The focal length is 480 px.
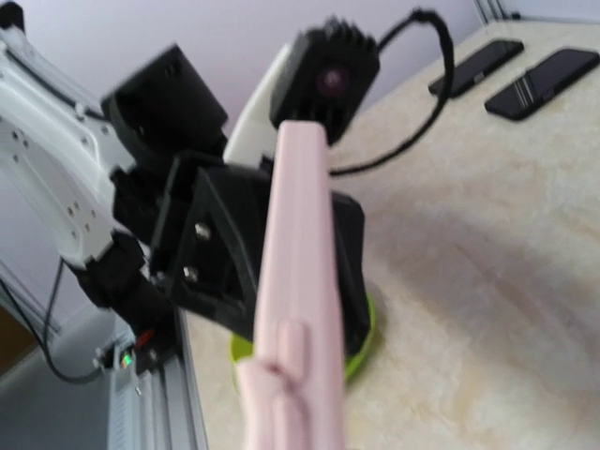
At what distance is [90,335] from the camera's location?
2.431ft

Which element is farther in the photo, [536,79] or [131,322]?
[131,322]

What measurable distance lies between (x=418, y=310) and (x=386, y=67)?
0.56 meters

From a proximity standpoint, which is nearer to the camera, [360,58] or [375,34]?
[360,58]

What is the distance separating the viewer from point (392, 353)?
1.249 ft

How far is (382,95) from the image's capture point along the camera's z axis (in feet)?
2.75

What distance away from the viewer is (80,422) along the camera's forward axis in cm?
55.8

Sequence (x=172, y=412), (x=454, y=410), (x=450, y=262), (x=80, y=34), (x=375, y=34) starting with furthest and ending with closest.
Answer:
(x=375, y=34) > (x=80, y=34) > (x=172, y=412) > (x=450, y=262) > (x=454, y=410)

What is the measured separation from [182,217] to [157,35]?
1.907 feet

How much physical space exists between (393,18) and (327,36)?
0.70 m

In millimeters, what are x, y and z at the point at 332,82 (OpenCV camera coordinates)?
(16, -61, 201)

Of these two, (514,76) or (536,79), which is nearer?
(536,79)

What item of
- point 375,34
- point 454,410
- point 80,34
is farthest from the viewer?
point 375,34

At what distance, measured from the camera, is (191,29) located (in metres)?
0.71

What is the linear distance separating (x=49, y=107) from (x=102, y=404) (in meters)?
0.39

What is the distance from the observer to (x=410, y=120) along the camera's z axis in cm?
68.3

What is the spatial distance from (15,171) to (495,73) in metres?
0.63

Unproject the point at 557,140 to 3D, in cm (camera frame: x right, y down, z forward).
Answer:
(27.4, -8.9, 45.8)

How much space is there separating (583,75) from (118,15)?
65.8 cm

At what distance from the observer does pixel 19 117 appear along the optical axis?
0.34 metres

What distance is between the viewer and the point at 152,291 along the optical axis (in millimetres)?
619

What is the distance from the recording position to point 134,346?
0.61 m

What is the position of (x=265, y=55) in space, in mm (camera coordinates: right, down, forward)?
(-49, -279, 763)
